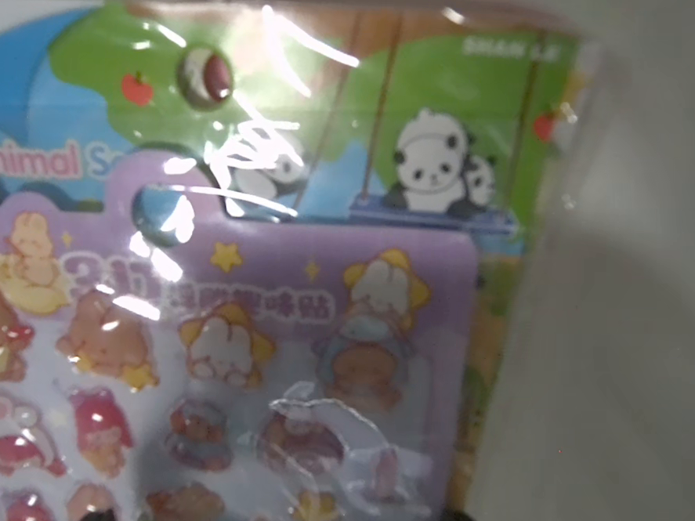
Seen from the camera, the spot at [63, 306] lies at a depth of 0.09 meters.
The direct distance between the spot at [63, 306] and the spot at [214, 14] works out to 0.05 meters.
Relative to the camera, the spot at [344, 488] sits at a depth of 0.10 meters.
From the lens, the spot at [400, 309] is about 0.09 meters away.
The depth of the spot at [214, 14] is 0.07 meters.
